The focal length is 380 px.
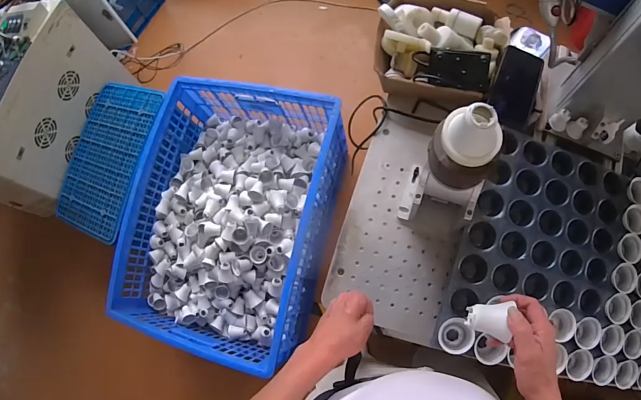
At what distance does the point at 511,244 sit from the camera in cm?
55.3

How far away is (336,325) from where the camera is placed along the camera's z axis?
441mm

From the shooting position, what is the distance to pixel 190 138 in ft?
4.782

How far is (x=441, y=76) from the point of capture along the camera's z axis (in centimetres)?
58.4

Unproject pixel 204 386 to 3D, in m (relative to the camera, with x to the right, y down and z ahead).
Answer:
(-0.418, 0.595, 1.121)

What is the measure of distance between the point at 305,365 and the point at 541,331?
28.1cm

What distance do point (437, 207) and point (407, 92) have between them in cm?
21.8

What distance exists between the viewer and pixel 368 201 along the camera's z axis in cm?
63.7

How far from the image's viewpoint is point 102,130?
1332 millimetres

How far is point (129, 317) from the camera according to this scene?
110.1 cm

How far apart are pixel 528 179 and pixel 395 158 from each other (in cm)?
23.2

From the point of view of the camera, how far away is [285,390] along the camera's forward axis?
39.5 cm

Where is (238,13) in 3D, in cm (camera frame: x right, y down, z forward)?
(-50.5, -102.1, 190.4)

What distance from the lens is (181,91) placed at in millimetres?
1261

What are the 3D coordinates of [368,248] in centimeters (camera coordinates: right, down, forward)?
(7.8, 7.9, 61.8)
